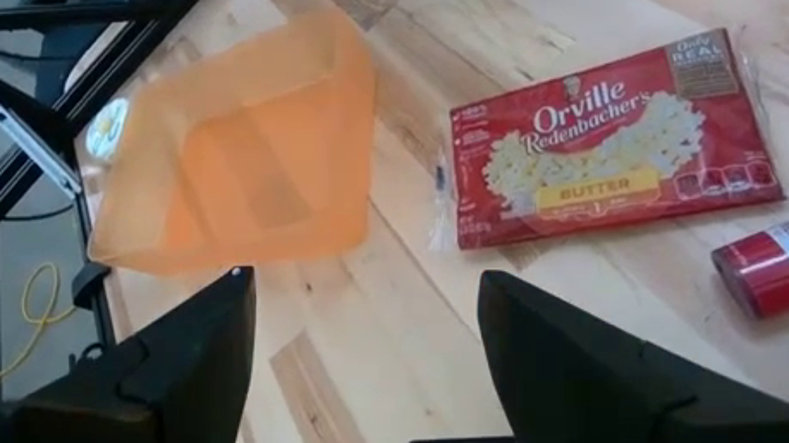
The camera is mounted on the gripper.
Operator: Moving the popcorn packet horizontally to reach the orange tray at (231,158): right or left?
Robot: left
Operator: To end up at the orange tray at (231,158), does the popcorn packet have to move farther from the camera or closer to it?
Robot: farther
